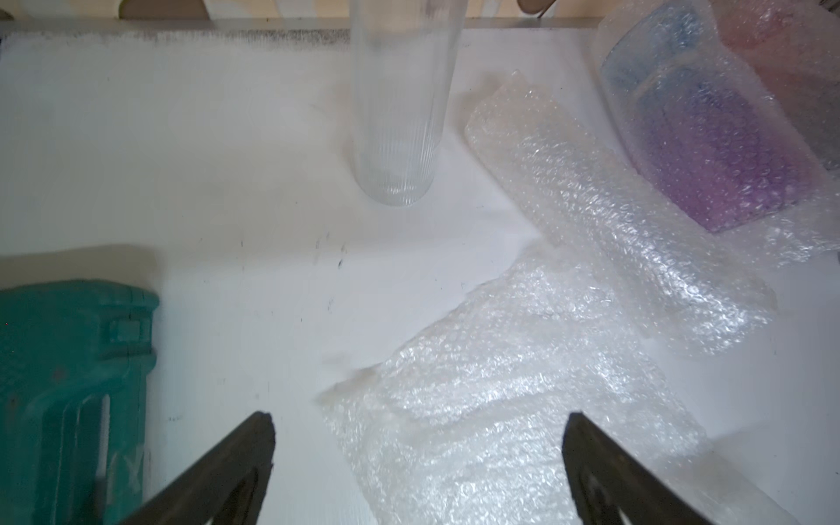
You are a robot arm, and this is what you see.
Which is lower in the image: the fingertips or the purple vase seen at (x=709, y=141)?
the fingertips

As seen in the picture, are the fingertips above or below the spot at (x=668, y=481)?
above

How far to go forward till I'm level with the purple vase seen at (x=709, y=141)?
approximately 0.272 m

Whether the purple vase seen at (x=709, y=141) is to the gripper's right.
yes

